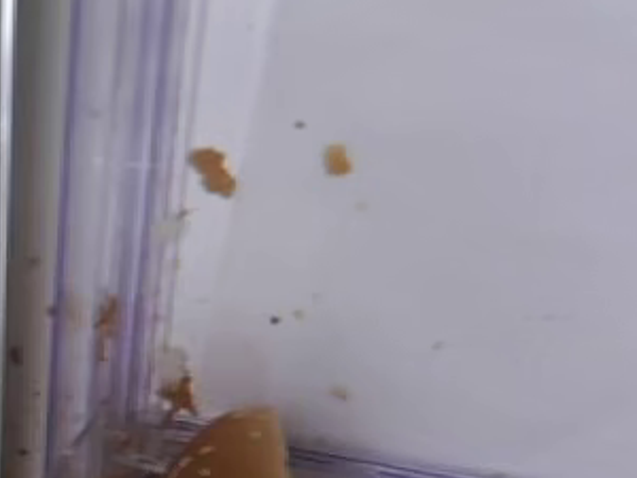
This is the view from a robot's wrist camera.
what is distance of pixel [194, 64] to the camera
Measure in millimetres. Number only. 198
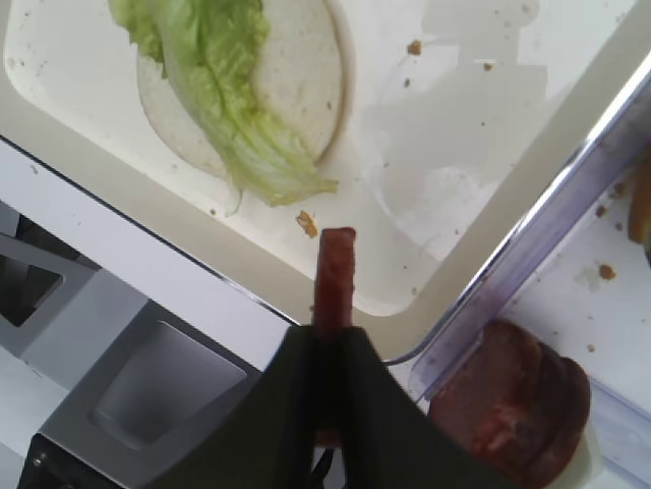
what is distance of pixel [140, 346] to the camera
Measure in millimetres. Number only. 470
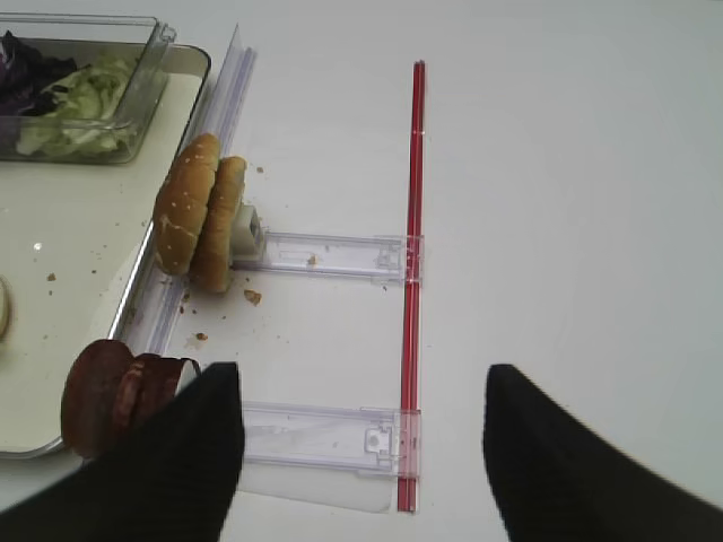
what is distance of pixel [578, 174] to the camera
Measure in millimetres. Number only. 449
